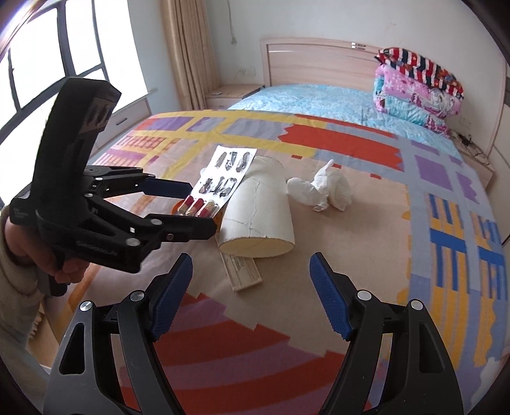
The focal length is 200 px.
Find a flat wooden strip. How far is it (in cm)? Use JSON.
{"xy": [242, 271], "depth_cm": 14.9}
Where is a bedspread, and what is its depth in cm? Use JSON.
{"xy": [367, 243], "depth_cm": 14.8}
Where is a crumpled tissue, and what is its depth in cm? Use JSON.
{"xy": [319, 190], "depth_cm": 15.5}
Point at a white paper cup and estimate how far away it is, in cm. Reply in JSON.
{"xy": [258, 212], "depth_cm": 14.6}
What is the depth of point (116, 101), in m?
0.126
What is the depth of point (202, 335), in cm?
11.8
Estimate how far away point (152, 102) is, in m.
1.334
